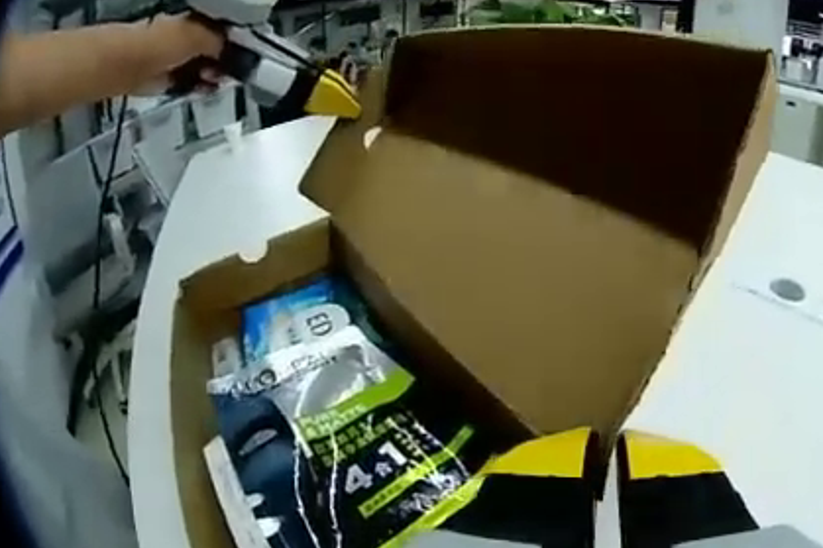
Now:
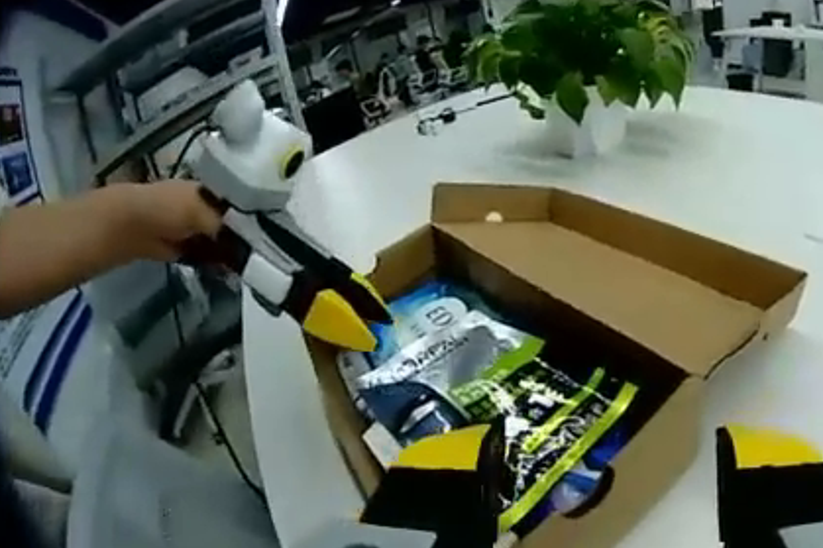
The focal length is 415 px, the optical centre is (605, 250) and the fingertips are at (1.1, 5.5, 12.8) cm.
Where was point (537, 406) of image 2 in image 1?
[387, 460]
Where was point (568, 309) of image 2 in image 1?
[439, 350]
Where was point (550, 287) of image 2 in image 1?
[428, 315]
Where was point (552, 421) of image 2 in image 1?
[400, 483]
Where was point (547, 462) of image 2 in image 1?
[387, 531]
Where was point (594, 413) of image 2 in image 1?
[449, 483]
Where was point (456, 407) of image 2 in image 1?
[299, 440]
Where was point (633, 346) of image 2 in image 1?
[505, 409]
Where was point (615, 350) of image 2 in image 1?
[481, 413]
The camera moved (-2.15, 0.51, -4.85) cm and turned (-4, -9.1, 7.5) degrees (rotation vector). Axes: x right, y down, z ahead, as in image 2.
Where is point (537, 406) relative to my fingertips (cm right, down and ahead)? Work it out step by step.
Match in image 1: (387, 460)
Lens distortion: too large to triangulate
Depth ≈ 21.9 cm
Right of the camera ≈ -3.8 cm
Down from the camera ≈ 8.8 cm
From the fingertips = (right, down, depth) − fingertips = (-3.8, 8.8, 21.9) − (1.1, 5.5, 12.8) = (-4.9, 3.3, 9.1) cm
Between the fingers? no
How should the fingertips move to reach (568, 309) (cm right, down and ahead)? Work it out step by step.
Match in image 1: (439, 350)
Lens distortion: too large to triangulate
Depth ≈ 24.6 cm
Right of the camera = (x − centre x) × depth ÷ focal length = (568 − 605) × 24.6 ÷ 415 = -2.2 cm
Down from the camera = (y − centre y) × depth ÷ focal length = (309 − 250) × 24.6 ÷ 415 = 3.5 cm
From the fingertips = (right, down, depth) − fingertips = (-2.2, 3.5, 24.6) − (1.1, 5.5, 12.8) = (-3.3, -2.0, 11.8) cm
Between the fingers? no
